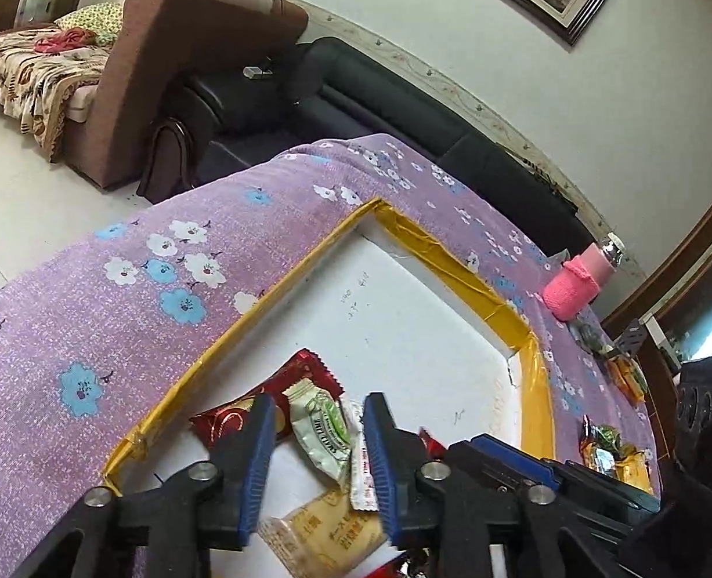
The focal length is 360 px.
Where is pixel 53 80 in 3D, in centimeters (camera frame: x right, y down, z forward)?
(-120.5, -90.9, 88.0)

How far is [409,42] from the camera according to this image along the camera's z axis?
4.845 feet

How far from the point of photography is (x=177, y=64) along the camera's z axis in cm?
98.5

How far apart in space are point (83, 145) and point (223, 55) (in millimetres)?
673

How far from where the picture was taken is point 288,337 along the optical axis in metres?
0.212

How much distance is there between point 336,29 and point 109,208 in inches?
55.35

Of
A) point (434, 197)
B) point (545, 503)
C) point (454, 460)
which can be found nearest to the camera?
point (545, 503)

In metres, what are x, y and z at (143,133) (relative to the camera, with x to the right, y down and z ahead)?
(-0.794, -0.618, 1.103)

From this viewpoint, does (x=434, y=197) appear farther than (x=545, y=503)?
Yes

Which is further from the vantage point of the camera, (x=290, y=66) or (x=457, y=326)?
(x=290, y=66)

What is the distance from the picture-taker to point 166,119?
3.596 ft

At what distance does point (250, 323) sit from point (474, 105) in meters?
1.805

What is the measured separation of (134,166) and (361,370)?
55.91 inches

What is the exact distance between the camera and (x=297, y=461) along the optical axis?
15.8 centimetres

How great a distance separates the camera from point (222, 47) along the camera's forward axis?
109.8cm

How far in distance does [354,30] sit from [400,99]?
1.739 feet

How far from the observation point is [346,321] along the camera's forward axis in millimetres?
254

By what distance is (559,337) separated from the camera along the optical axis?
52.0 centimetres

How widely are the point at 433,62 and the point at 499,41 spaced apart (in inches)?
14.59

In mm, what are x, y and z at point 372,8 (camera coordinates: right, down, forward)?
(130, -1435, 1415)

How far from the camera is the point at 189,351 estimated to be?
16.0cm

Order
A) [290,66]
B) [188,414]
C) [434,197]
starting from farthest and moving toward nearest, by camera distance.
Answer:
1. [290,66]
2. [434,197]
3. [188,414]

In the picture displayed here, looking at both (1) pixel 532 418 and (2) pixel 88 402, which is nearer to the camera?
(2) pixel 88 402
